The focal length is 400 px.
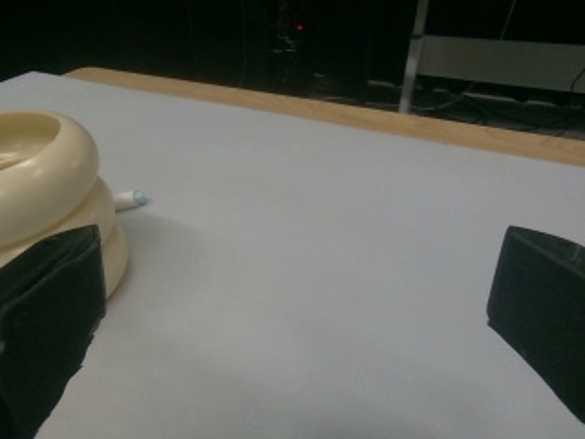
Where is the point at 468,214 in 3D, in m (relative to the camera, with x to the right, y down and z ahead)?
(0.125, -0.003, 0.297)

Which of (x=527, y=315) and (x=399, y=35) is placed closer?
(x=527, y=315)

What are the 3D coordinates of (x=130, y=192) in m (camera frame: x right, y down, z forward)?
(-0.125, -0.021, 0.297)

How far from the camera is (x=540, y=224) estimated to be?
289 mm

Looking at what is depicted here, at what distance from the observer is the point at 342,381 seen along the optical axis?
193mm

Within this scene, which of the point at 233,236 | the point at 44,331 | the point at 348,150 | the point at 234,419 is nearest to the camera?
the point at 44,331

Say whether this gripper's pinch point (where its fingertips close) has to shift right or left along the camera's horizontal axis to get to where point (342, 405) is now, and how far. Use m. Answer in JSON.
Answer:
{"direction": "right", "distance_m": 0.024}

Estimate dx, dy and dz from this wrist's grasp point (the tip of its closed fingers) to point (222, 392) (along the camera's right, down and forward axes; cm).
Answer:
(-3.2, 7.6, 7.4)

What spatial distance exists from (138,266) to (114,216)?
44 millimetres

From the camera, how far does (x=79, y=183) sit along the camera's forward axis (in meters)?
0.182

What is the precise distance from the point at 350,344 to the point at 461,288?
0.262ft

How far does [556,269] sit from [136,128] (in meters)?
0.412

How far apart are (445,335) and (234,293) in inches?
4.58

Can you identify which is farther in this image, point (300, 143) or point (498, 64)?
point (498, 64)

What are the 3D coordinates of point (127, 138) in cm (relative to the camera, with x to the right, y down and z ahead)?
(-17.1, -8.4, 39.6)

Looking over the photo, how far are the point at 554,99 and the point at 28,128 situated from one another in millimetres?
2244

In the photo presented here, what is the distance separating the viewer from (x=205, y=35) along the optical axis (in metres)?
1.475

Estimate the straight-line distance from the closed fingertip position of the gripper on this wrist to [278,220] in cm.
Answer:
17.8

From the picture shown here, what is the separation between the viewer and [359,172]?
0.341 m

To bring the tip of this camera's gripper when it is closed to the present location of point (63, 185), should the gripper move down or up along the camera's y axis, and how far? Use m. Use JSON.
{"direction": "up", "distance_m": 0.022}

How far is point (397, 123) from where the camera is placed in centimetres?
45.8

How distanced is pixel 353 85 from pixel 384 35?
23.6 cm

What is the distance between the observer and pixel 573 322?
0.237 ft

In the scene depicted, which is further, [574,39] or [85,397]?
[574,39]

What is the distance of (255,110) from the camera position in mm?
444

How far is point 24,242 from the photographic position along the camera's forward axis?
16.8 centimetres

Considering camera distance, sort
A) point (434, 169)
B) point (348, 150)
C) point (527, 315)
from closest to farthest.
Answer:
point (527, 315)
point (434, 169)
point (348, 150)
